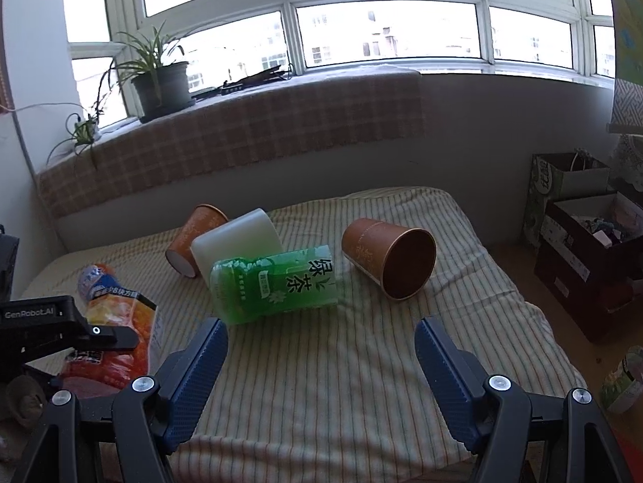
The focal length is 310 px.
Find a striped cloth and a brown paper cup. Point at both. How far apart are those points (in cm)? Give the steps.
Striped cloth: at (320, 403), depth ≈ 21.9 cm
Brown paper cup: at (396, 269), depth ≈ 31.6 cm
Offset across the image ≈ 12.4 cm
Depth offset = 31.6 - 21.9 = 9.7 cm
Distance = √(offset across the image² + depth offset²) = √(12.4² + 9.7²) = 15.7 cm
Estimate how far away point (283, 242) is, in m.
0.429
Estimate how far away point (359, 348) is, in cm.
25.4
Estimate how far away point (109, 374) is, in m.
0.149
